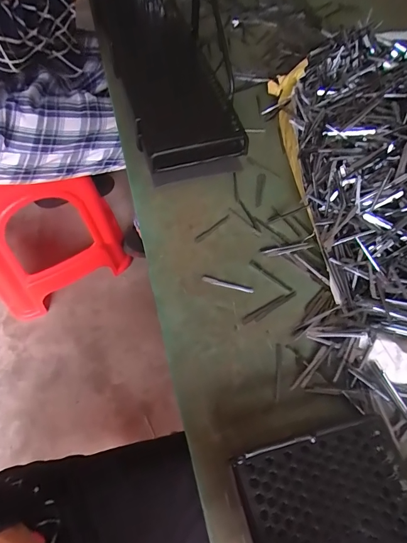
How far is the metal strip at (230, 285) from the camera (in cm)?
49.7
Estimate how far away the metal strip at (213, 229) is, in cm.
56.2
